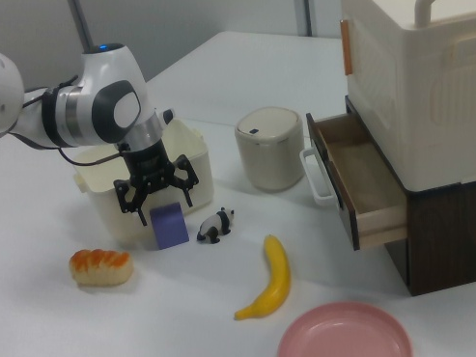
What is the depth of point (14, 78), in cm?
69.7
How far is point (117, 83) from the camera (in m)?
0.921
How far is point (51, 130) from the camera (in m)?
0.900
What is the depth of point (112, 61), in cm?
92.7
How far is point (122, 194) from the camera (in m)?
1.067
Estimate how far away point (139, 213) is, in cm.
110.5
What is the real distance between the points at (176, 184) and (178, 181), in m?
0.007
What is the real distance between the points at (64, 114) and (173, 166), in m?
0.253
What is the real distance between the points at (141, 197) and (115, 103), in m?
0.244
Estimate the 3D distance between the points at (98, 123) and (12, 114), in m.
0.185
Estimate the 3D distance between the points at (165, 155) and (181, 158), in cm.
4.2
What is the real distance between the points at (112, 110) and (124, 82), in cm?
6.9
